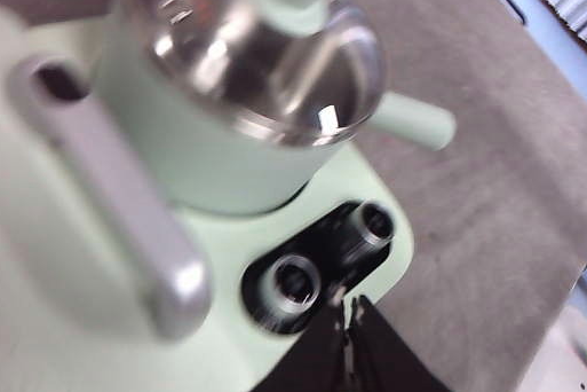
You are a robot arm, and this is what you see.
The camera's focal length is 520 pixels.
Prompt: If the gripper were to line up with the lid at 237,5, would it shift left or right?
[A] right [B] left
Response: [B] left

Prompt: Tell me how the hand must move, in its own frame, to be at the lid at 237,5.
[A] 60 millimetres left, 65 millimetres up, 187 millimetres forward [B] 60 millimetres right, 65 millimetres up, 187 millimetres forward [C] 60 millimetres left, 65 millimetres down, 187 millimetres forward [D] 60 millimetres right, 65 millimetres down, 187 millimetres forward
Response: [A] 60 millimetres left, 65 millimetres up, 187 millimetres forward

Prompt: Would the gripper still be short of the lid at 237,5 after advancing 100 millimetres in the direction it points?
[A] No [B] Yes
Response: [B] Yes

